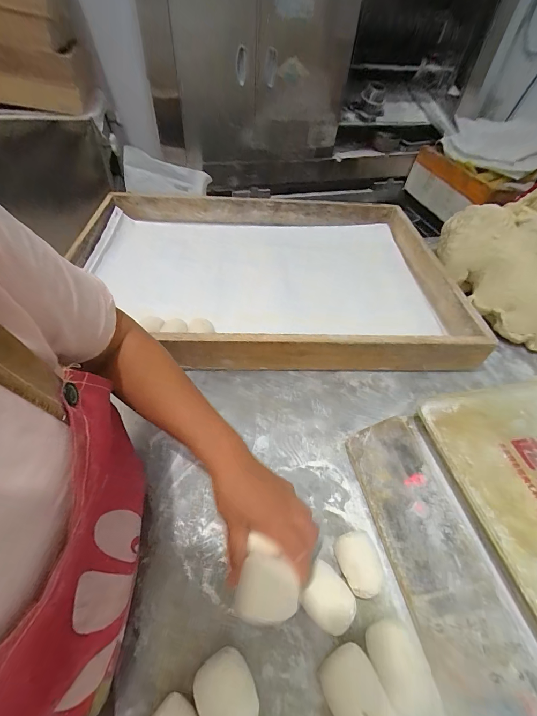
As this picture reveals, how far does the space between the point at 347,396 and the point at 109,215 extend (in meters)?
0.771

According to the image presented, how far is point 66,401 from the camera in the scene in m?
0.243

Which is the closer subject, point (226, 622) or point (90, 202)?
point (226, 622)

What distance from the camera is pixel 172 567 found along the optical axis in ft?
1.181

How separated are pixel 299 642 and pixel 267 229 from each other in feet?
2.872

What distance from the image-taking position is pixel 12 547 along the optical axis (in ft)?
0.614

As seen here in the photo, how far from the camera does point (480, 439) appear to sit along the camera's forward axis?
390 millimetres

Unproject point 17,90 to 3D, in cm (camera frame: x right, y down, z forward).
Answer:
(-83.2, -88.7, 102.4)

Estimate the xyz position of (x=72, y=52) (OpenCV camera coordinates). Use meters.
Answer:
(-0.767, -1.196, 1.208)

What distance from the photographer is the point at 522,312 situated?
63.4 centimetres

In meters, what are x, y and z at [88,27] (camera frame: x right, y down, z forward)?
(-0.728, -1.333, 1.245)

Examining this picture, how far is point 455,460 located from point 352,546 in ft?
0.519

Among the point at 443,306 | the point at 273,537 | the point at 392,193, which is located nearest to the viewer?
the point at 273,537

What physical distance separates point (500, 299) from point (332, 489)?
552mm

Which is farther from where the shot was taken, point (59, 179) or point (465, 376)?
point (59, 179)

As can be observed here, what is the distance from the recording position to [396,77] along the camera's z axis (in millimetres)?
1549

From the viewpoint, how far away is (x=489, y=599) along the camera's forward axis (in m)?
0.304

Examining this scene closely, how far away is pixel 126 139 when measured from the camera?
1474 mm

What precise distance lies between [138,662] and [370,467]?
33.4 cm

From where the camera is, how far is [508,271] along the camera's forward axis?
671 millimetres

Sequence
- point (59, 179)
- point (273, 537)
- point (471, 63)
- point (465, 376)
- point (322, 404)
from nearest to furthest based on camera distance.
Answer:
point (273, 537) → point (322, 404) → point (465, 376) → point (59, 179) → point (471, 63)

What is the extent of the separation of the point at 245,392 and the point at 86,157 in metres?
1.177

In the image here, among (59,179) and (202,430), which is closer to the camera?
(202,430)
